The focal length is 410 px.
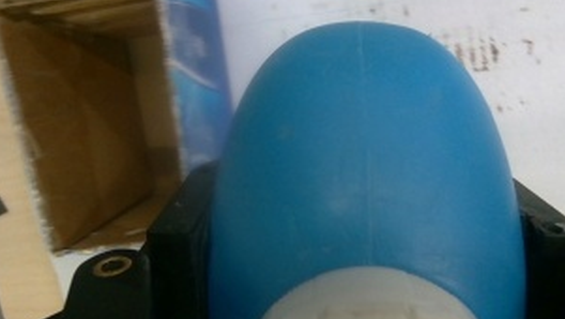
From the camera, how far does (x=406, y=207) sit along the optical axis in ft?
0.215

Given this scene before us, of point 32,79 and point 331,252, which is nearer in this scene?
point 331,252

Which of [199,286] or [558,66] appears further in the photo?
[558,66]

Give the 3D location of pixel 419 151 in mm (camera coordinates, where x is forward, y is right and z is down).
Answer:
(69, 24, -1)

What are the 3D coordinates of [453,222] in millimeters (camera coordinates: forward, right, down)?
(66, 28, 10)

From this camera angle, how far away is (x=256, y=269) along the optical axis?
0.227ft

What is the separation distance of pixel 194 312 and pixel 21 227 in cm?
47.5

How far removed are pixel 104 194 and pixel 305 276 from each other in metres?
0.301

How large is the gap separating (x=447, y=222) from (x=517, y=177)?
0.398m

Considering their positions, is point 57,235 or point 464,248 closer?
point 464,248

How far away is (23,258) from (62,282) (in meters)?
0.057

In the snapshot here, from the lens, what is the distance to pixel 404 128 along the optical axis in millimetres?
70

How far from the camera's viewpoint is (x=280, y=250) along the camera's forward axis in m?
0.068

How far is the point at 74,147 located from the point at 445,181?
292 millimetres

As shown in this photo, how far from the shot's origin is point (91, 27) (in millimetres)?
322

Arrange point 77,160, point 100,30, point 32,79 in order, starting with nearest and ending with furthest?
point 32,79, point 77,160, point 100,30

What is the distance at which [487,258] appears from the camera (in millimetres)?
67

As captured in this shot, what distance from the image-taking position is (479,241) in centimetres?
6.7

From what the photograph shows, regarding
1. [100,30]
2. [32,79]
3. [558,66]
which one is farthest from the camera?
[558,66]

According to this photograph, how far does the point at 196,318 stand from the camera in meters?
0.076

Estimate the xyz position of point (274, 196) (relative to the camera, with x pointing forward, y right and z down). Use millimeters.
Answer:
(70, -1, 6)

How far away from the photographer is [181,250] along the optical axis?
2.90 inches

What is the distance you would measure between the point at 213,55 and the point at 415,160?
305mm
